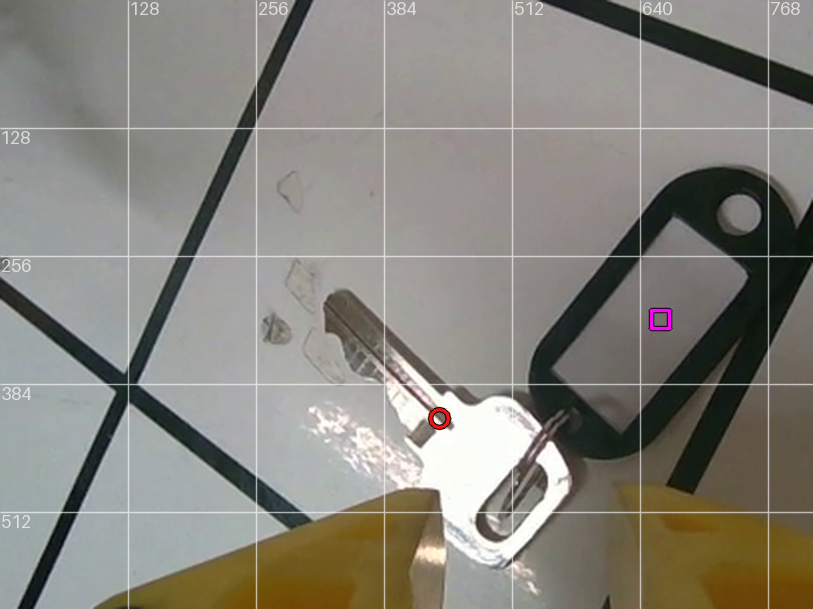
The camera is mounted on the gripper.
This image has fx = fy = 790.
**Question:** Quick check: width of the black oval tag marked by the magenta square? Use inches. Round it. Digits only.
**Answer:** 1

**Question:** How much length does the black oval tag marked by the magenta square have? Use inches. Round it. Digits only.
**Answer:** 2

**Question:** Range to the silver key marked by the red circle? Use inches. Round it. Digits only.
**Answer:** 5

